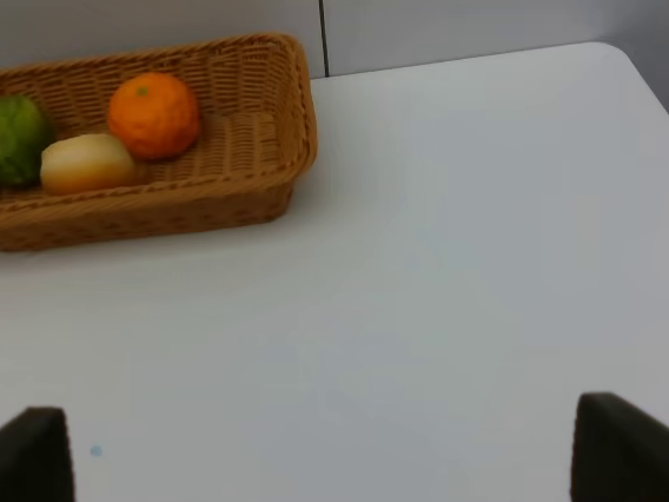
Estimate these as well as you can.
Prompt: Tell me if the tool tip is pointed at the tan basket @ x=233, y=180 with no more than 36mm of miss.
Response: no

